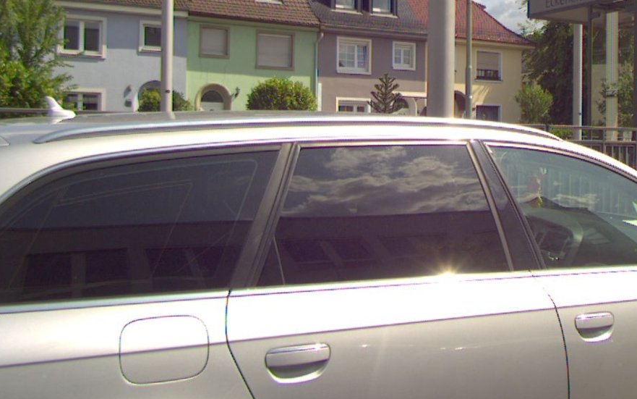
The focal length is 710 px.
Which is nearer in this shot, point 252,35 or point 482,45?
point 252,35

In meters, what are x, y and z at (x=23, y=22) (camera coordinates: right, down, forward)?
(-9.60, -5.58, 23.90)

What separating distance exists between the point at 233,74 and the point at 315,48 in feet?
13.9

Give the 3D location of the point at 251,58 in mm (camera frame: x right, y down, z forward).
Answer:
(-3010, -6138, 32331)

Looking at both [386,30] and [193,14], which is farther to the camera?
[386,30]

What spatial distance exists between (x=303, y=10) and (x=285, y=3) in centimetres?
99

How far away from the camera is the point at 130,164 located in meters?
1.85

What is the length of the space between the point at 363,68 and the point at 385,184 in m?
32.3

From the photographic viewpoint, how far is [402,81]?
35749 millimetres

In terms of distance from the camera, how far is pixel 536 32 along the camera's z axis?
127 ft

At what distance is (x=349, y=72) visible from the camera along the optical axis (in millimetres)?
34458

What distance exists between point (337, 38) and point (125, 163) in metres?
33.3

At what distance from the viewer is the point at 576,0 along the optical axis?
769cm

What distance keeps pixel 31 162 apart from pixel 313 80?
106 feet

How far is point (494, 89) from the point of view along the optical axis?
38327 mm

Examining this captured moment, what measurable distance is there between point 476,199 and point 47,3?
92.2 feet

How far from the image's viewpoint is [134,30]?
29.9m

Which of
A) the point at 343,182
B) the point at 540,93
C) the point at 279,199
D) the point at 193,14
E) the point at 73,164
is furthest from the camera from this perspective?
the point at 540,93

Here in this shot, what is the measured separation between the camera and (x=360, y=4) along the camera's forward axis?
3552 centimetres

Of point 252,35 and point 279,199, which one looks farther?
point 252,35

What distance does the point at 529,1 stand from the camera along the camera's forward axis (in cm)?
832

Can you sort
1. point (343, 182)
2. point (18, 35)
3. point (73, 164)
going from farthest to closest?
point (18, 35) → point (343, 182) → point (73, 164)

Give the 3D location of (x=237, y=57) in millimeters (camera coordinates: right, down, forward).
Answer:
(-3589, -6103, 32015)
